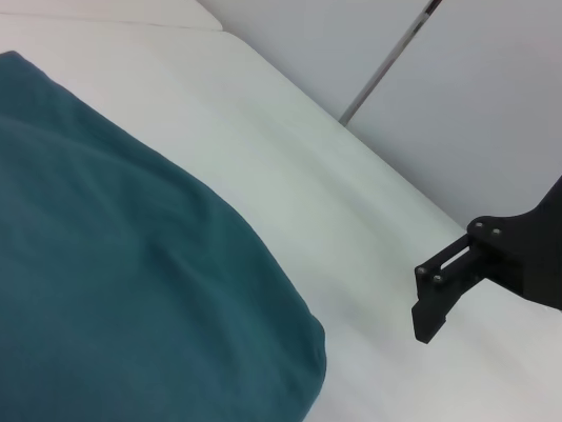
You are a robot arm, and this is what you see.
The surface at (422, 247) is how far from the camera (millimeters)?
625 mm
How far is the surface at (122, 262) from me, looking through this camera (millimeters)?
337 mm
Which sits closer to the camera, the surface at (512, 99) or the surface at (496, 362), in this frame?
the surface at (496, 362)
